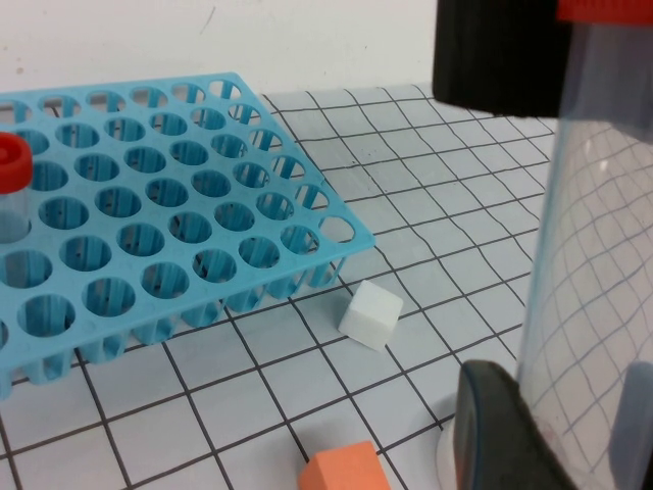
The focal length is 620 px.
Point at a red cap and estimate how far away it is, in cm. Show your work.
Position in the image: (16, 165)
Edge pixels: (16, 136), (16, 191)
Span in the image = 191 - 136 = 55 px
True span: about 2.9 cm
Distance from the camera = focal length * true span / span in the image = 620 * 2.9 / 55 = 32.7 cm
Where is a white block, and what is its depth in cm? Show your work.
Position in the image: (368, 322)
Edge pixels: (359, 341), (385, 290)
Span in the image = sqrt((385 - 359)^2 + (341 - 290)^2) = 57 px
True span: about 4.1 cm
Distance from the camera = focal length * true span / span in the image = 620 * 4.1 / 57 = 44.6 cm
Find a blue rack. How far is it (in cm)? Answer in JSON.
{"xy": [178, 206], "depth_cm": 40.4}
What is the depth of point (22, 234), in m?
0.346
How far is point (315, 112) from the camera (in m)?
0.636
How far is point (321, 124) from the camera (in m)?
0.625
